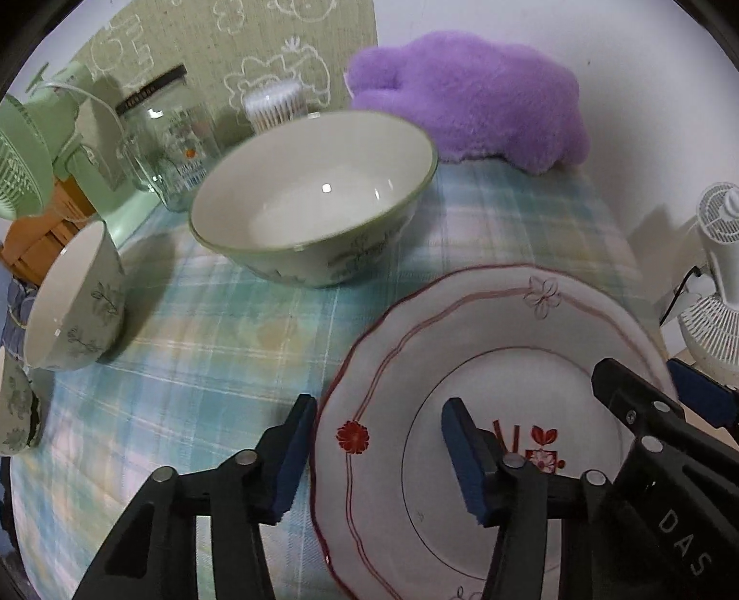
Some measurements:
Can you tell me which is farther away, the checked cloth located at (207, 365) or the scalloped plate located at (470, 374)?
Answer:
the checked cloth
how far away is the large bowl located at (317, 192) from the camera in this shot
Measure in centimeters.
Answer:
approximately 17.3 cm
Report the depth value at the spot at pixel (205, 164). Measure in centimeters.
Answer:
approximately 21.6 cm
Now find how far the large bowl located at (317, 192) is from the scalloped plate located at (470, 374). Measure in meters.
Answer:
approximately 0.136 m
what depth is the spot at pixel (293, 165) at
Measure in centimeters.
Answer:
approximately 16.6 cm
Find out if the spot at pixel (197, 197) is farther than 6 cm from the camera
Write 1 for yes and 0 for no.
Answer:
1
